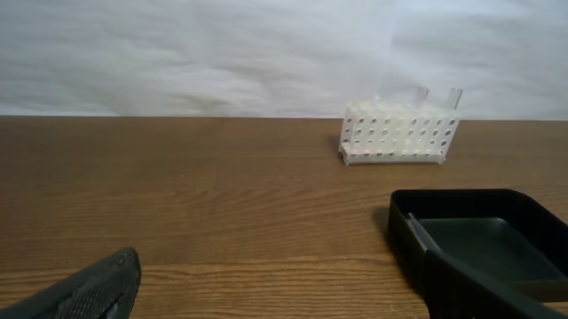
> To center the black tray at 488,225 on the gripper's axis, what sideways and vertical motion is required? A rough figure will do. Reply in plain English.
Aligning the claw with the black tray at 488,225 in the gripper frame takes 26cm right and 16cm down.
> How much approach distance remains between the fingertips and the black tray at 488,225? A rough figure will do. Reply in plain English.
The gripper's remaining advance to be level with the black tray at 488,225 is 22cm.
